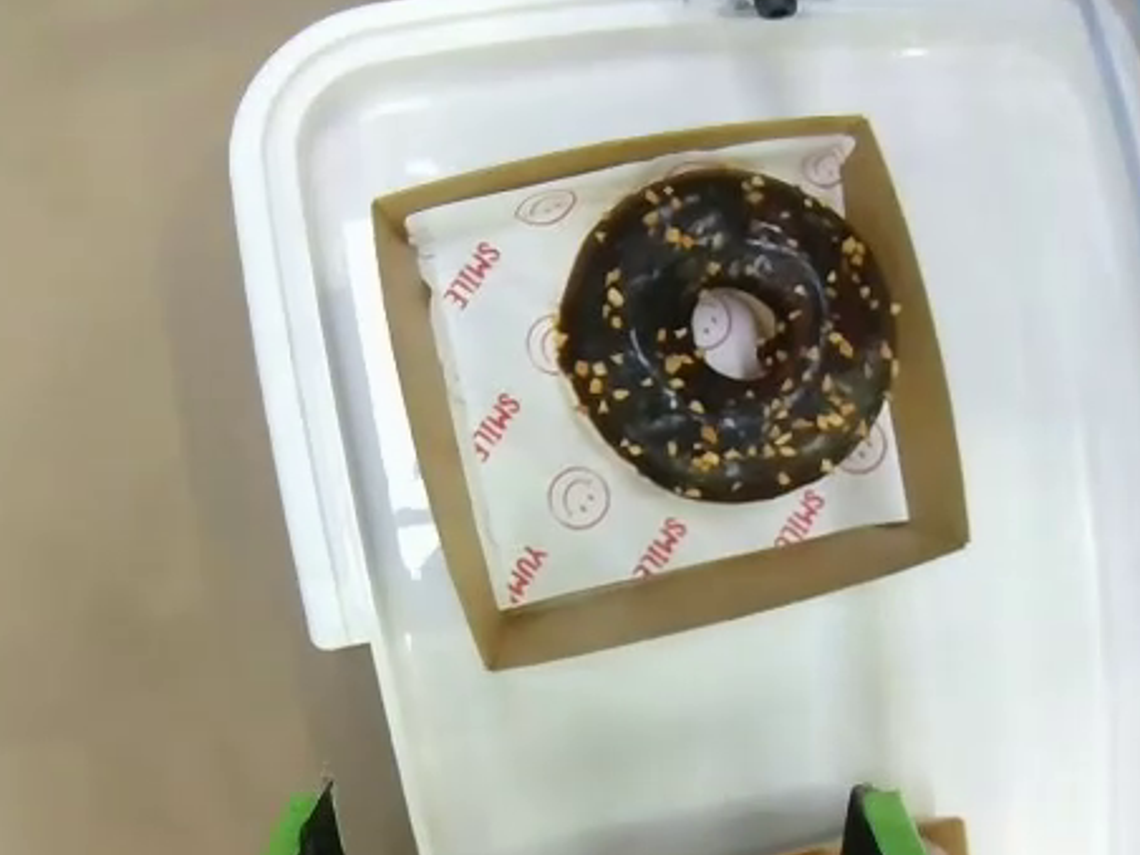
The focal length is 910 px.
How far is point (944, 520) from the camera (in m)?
0.25
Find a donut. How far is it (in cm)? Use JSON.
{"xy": [715, 437], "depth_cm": 23.0}
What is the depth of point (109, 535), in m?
0.26
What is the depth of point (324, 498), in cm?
23.9
